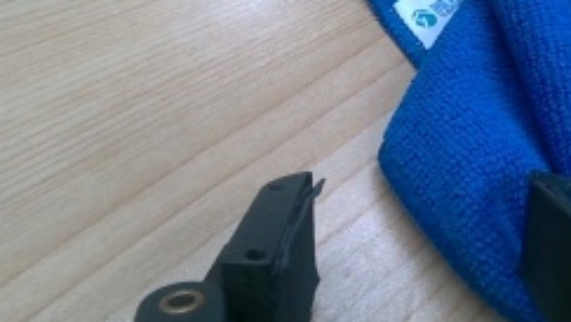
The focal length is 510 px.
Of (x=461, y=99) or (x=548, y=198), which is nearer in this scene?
(x=548, y=198)

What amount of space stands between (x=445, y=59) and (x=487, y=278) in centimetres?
6.2

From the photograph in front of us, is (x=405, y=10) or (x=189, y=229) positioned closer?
(x=189, y=229)

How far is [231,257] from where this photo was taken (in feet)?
0.235

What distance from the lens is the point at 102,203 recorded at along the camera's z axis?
129 millimetres

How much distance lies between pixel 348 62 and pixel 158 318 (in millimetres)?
106

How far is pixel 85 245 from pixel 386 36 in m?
0.103

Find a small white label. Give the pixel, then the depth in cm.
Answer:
(438,5), 16.3 cm

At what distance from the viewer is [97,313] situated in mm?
115

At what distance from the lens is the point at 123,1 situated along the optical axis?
16.7cm

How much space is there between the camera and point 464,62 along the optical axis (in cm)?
13.6

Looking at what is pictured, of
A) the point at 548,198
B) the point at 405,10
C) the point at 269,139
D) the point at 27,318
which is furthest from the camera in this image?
the point at 405,10

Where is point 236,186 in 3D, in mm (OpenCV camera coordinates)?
(-12, 7, 131)

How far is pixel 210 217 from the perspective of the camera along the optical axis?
4.99 inches

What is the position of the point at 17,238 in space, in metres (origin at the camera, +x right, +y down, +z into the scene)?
(-0.059, 0.018, 0.125)

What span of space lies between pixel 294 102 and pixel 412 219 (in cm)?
4.7

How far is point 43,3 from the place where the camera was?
167mm

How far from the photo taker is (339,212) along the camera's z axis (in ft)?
0.415
